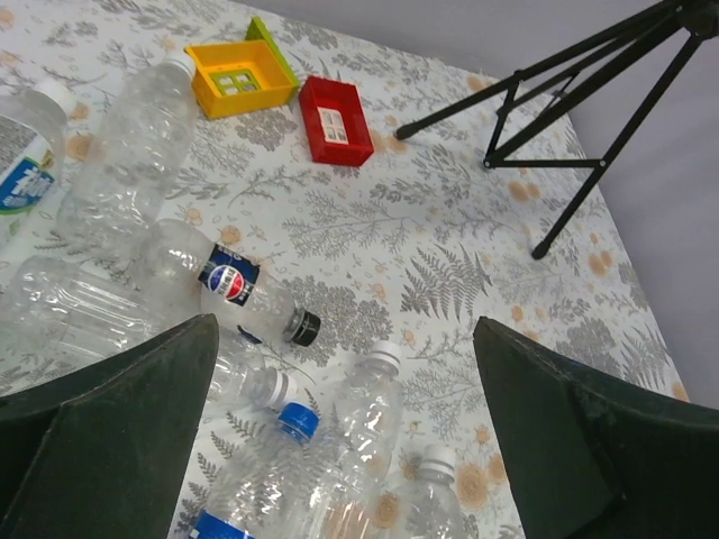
Operator: What would the camera-frame (x right, y down, z forward) coordinates of the bottle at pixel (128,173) be, in millimeters, if you shifted the origin to the gripper's fingertips?
Robot: (-196, -107, 239)
